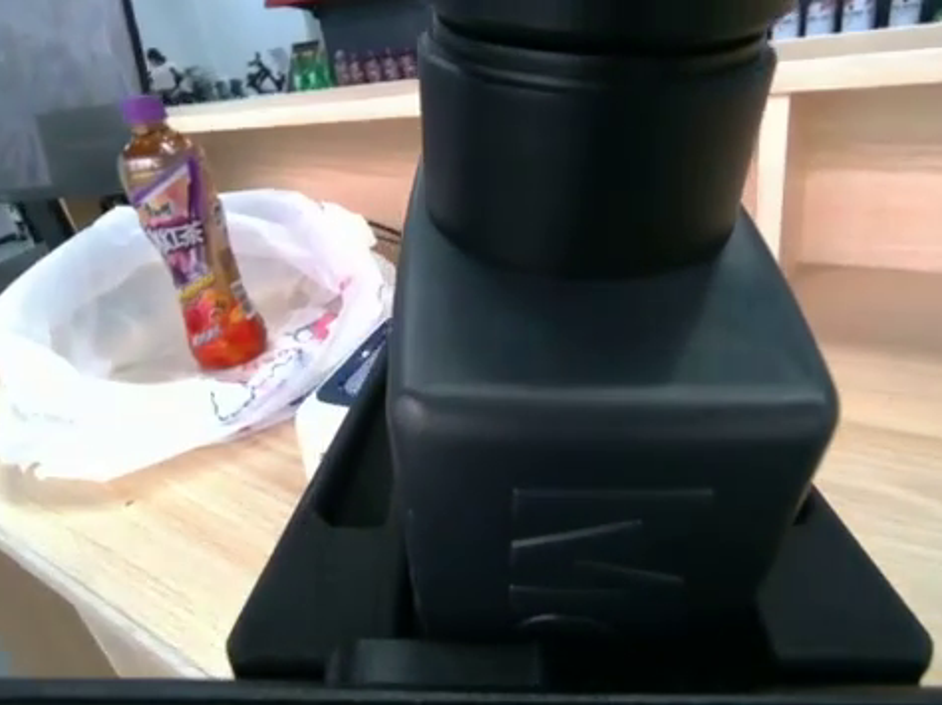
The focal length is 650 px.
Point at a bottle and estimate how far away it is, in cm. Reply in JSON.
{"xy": [171, 195], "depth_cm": 48.8}
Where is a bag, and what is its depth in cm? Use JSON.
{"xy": [110, 404], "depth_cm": 45.9}
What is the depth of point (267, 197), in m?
0.618
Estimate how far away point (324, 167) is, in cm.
81.2
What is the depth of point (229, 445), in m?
0.440
